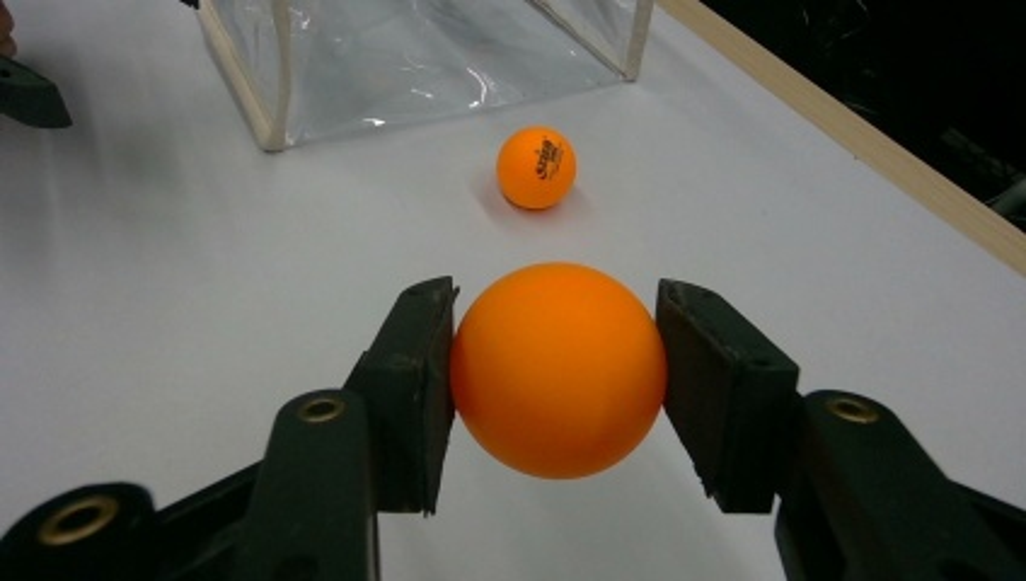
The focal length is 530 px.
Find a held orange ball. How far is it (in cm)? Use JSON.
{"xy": [557, 369], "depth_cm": 7.9}
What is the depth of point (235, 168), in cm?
25.7
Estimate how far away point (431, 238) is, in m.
0.249
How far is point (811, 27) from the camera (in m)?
1.511
